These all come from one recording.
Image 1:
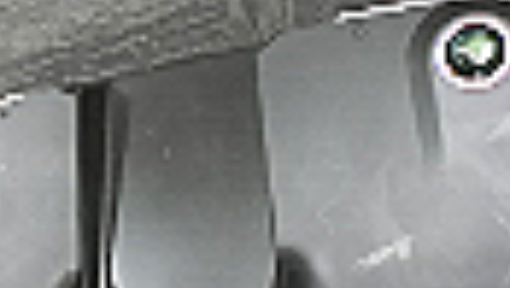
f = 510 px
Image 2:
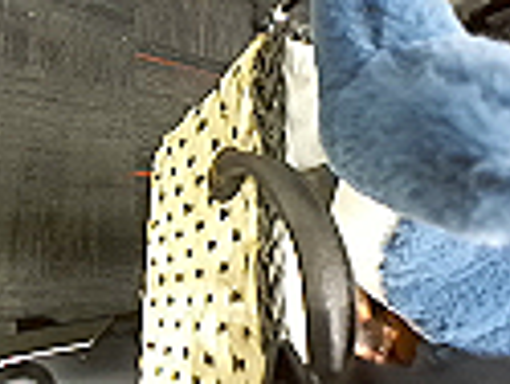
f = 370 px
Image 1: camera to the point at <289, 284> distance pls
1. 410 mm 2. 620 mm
1
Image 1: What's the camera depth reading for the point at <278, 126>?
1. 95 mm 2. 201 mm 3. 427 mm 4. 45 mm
3
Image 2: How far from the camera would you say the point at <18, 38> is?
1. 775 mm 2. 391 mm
1
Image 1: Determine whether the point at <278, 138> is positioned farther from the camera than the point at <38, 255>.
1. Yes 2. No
2
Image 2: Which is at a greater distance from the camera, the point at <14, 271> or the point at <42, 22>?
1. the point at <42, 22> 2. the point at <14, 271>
1
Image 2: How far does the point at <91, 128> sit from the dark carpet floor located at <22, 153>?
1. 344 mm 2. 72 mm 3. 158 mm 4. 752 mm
3
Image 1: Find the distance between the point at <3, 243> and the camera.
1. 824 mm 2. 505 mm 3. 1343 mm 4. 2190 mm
2
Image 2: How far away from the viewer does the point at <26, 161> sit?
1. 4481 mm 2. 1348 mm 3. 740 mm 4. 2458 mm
3
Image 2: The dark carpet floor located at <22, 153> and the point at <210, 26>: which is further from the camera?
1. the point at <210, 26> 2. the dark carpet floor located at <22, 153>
1
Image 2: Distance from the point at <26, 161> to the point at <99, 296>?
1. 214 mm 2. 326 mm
2
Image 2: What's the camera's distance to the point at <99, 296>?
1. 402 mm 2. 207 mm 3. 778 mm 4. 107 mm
3
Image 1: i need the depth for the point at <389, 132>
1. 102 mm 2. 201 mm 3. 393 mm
3
